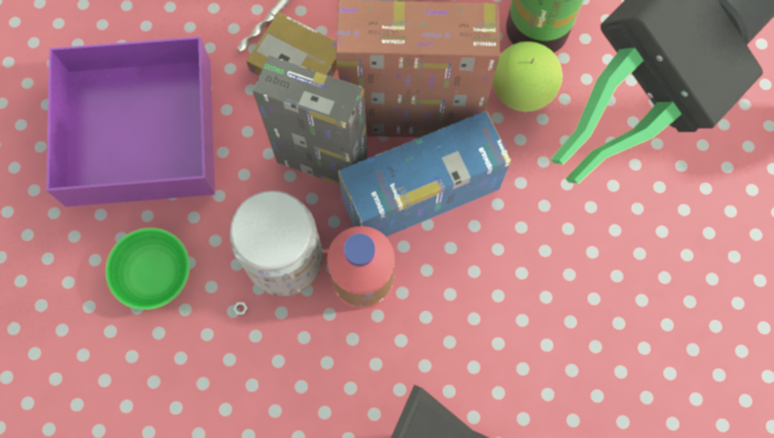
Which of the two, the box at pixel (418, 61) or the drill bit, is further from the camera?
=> the drill bit
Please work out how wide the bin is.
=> around 177 millimetres
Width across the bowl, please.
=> around 87 millimetres
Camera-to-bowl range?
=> around 981 millimetres
